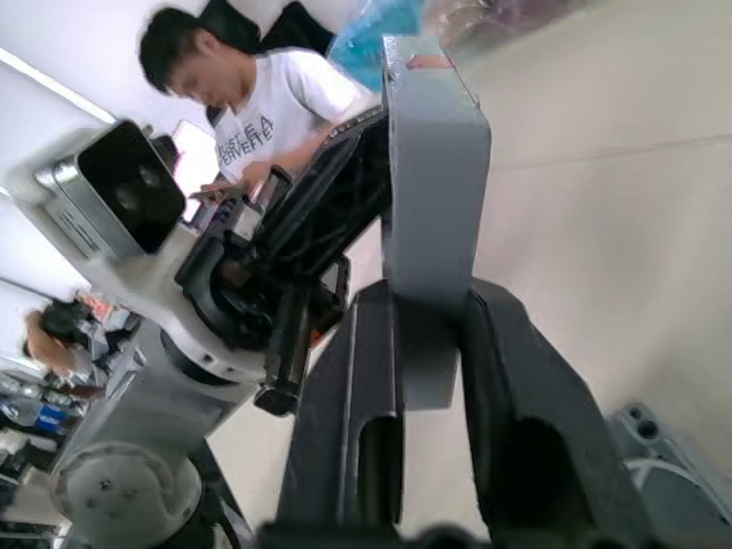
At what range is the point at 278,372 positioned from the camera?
13.0 cm

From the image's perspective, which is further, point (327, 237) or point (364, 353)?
point (327, 237)

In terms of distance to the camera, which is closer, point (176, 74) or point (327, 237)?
point (327, 237)

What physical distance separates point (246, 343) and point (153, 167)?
0.08 m

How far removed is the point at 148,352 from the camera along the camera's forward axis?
18.3 cm

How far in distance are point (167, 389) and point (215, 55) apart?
97.7 centimetres

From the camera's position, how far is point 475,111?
74 millimetres

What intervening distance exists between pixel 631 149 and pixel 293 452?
30.9 cm

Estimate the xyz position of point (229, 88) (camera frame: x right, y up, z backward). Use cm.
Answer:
(-30.6, 40.6, -100.3)

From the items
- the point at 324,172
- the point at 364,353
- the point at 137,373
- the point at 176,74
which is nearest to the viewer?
the point at 364,353

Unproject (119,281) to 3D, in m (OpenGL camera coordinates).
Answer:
(-0.086, -0.004, -0.156)

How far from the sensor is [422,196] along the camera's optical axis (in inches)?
2.90

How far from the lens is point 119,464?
182mm

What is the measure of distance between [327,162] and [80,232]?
0.313 feet

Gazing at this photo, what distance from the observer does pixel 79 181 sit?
143mm

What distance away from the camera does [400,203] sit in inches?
2.94

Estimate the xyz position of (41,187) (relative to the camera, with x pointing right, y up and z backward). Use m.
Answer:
(-0.106, 0.027, -0.145)

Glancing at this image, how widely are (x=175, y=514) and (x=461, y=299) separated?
18.6 cm

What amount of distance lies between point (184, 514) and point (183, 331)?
0.10m

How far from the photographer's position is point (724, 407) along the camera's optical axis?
0.558 feet

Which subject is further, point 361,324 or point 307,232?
point 307,232

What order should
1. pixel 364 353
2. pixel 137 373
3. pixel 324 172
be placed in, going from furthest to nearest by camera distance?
pixel 137 373, pixel 324 172, pixel 364 353

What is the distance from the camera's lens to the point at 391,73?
3.62 inches
